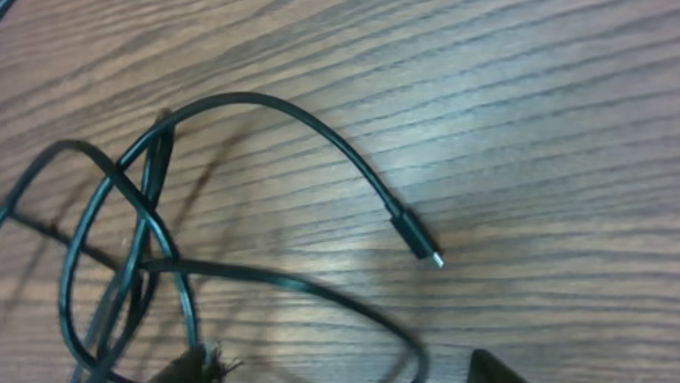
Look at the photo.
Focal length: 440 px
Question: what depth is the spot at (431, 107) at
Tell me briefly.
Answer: Roughly 19.6 cm.

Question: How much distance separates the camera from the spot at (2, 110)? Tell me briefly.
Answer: 25.3 cm from the camera.

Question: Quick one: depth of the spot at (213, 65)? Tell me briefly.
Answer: Somewhere near 22.2 cm.

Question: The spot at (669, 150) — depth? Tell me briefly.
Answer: 17.3 cm from the camera.

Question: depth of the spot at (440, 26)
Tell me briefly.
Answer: 19.5 cm from the camera.

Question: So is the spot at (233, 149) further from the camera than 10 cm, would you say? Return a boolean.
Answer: True

